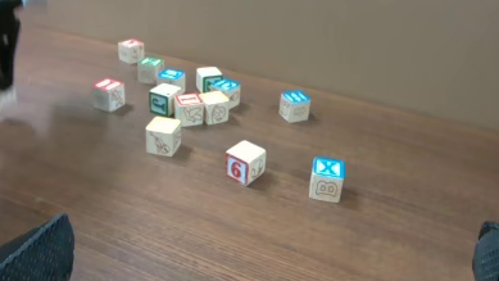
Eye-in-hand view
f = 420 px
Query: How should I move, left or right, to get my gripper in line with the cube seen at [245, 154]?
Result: left
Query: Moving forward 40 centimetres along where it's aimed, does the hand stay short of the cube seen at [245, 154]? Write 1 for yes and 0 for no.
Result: 0
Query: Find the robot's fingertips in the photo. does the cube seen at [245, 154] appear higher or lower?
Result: higher
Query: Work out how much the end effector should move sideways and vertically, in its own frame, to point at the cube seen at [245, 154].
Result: left by 3.0 centimetres and down by 16.0 centimetres
